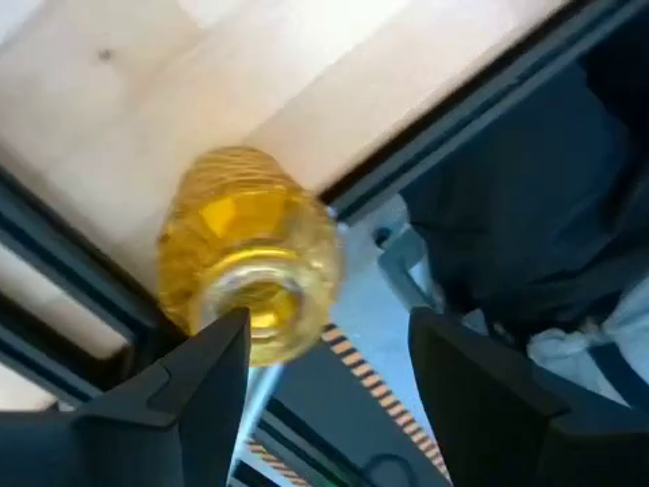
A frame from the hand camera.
gap between jaw tips and the black rails at (x=15, y=232)?
=> 172mm
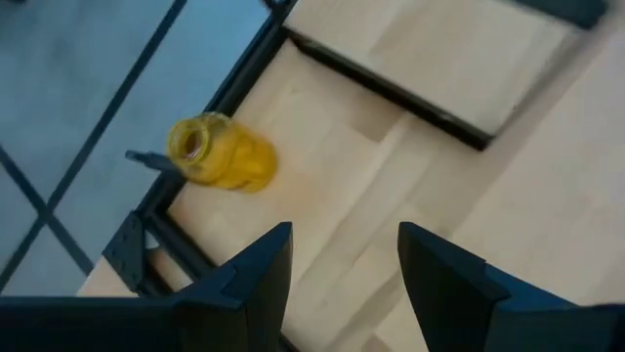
gap between jaw tips and the upright yellow vase at (x=219, y=154)?
=> 159mm
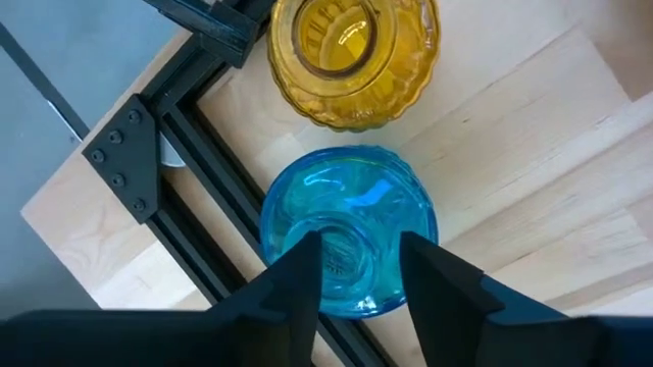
gap between jaw tips and the bolted bracket at (x=124, y=162)?
=> 172mm
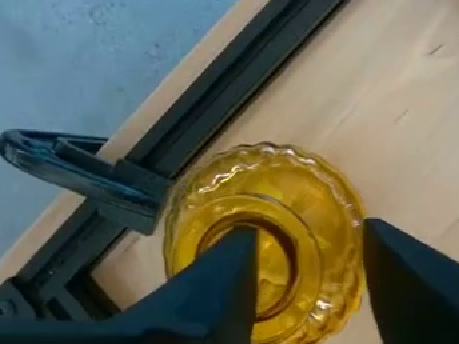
gap between jaw tips and the yellow vase at (x=266, y=243)?
=> 16mm
